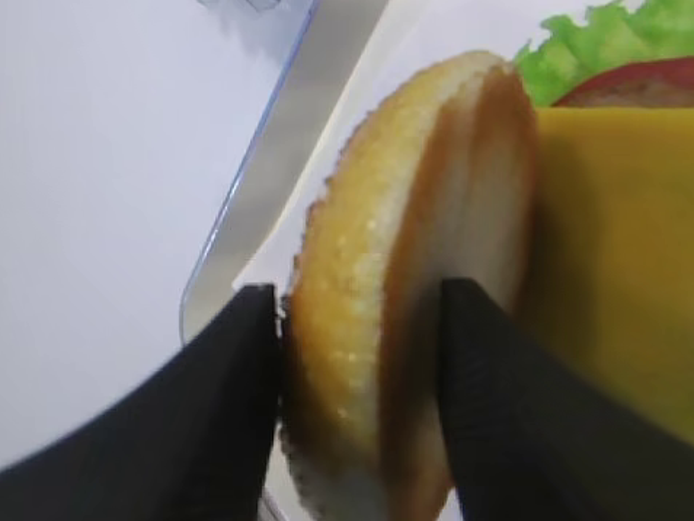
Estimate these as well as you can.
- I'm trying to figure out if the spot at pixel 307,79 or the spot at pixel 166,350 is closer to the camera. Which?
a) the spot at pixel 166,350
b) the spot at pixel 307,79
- b
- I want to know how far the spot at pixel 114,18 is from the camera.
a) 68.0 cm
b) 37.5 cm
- b
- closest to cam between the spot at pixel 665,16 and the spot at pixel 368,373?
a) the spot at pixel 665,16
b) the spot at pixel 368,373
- b
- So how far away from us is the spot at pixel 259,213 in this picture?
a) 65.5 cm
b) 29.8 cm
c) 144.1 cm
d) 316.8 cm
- b
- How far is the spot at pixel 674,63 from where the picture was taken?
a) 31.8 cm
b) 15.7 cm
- b
